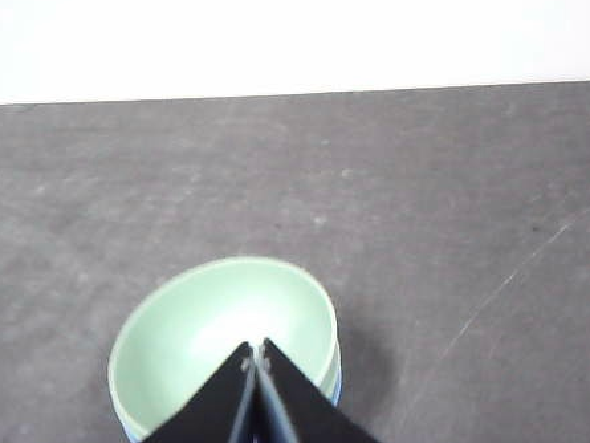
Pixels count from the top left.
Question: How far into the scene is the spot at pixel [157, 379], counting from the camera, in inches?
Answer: 14.8in or so.

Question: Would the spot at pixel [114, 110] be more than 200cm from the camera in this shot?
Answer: no

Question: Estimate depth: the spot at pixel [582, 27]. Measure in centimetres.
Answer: 69.7cm.

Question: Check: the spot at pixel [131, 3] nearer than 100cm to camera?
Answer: yes

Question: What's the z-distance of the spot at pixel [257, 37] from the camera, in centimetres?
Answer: Roughly 76.2cm from the viewpoint.

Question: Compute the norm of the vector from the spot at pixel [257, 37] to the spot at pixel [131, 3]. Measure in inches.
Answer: About 6.5in apart.

